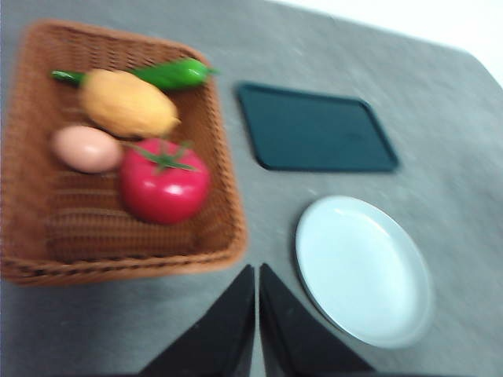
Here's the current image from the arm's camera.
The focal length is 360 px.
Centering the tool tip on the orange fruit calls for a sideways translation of 0.131 m left.
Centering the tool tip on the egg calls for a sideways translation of 0.159 m left.
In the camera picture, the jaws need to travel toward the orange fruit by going up.
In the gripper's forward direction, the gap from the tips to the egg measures 0.220 m.
